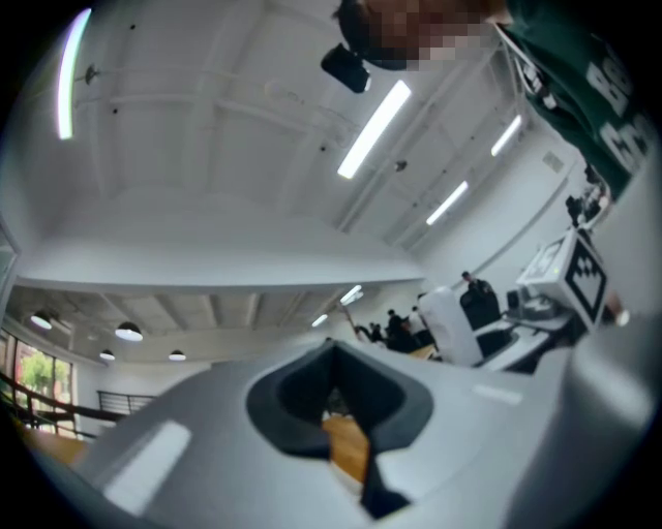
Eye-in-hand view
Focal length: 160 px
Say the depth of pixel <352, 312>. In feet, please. Looking through the camera, pixel <352, 312> is about 22.4 feet away.
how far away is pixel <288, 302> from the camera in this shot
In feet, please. Along the camera's viewing axis, pixel <288, 302> is 17.6 feet out.
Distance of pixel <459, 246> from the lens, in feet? The scene depth at pixel <459, 246> is 12.4 feet.
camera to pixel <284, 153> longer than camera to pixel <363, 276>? No.
